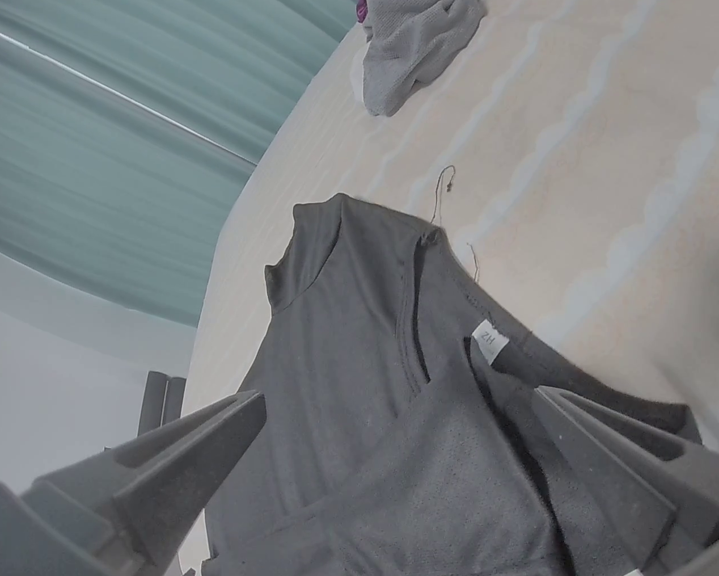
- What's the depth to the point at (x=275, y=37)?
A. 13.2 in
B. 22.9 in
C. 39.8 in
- C
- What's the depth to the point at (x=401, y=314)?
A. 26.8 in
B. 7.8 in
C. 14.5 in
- B
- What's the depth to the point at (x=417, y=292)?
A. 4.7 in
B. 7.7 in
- B
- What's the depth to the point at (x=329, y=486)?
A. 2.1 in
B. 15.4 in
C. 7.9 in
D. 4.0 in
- C
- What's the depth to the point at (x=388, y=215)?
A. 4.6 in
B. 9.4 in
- B
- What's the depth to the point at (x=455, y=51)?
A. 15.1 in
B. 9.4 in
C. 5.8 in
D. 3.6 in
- B
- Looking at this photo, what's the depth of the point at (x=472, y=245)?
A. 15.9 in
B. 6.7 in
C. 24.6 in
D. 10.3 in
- B
